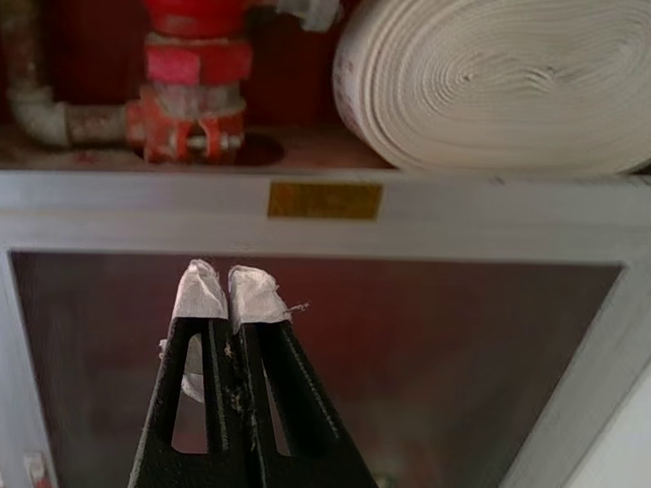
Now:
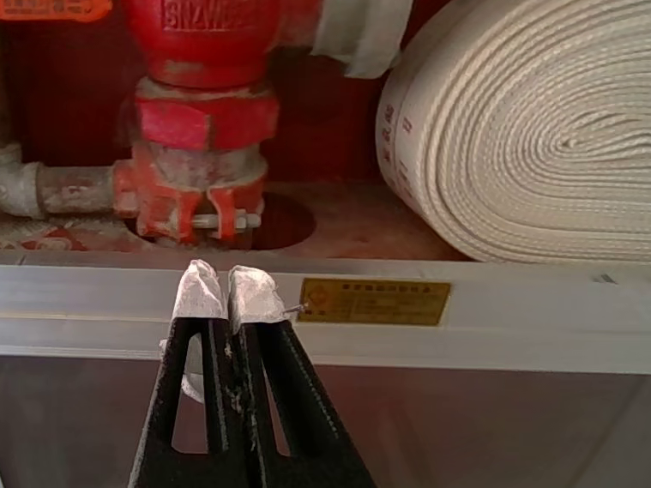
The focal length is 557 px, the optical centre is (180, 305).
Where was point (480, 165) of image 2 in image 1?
[404, 94]
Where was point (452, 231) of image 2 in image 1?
[385, 147]
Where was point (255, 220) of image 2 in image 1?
[236, 142]
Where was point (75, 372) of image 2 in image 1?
[96, 264]
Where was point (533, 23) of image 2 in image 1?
out of view
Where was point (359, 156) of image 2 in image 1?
[323, 102]
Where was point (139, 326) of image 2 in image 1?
[146, 222]
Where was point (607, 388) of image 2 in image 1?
[510, 274]
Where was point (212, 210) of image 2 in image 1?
[202, 133]
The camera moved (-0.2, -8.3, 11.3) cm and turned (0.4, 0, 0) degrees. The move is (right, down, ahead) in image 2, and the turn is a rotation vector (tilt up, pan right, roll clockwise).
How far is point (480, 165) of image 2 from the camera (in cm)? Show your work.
Match in image 1: (404, 94)
Lens distortion: small
With the camera's turn undone = (404, 94) rotated by (-0.4, 0, 0) degrees = (403, 98)
Shift in x = 403 − 480 = -77 px
Pixels from centre = 403 − 180 = 223 px
Depth = (focal length × move right − pixels from centre × move ahead) ÷ shift = (557 × (-0.2) − 223 × 11.3) ÷ (-77) = (-111.4 − 2519.9) ÷ (-77) = -2631.3 ÷ (-77) = 34.2 cm
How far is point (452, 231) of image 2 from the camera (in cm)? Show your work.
Match in image 1: (385, 147)
Lens distortion: small
With the camera's turn undone = (385, 147) rotated by (-0.4, 0, 0) degrees = (385, 151)
Shift in y = 151 − 231 = -80 px
Pixels from centre = 151 − 305 = -154 px
Depth = (focal length × move down − pixels from centre × move ahead) ÷ shift = (557 × (-8.3) − (-154) × 11.3) ÷ (-80) = (-4623.1 − (-1740.2)) ÷ (-80) = -2882.9 ÷ (-80) = 36.0 cm
